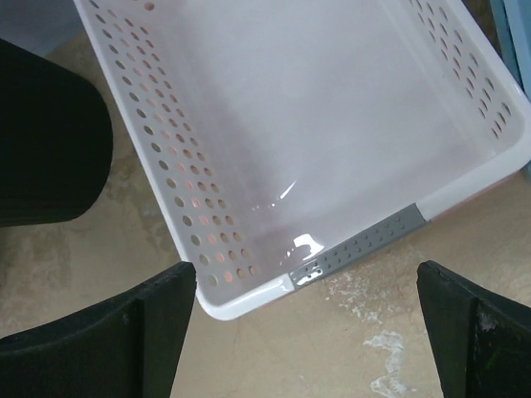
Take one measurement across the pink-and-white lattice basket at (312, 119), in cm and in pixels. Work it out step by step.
Real span ≈ 21.1 cm
Edge pixels: (141, 161), (475, 22)
Span in the image = sqrt((475 - 141)^2 + (161 - 22)^2) = 362 px
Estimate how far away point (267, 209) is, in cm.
31.3
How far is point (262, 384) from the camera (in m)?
0.360
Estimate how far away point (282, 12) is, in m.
0.303
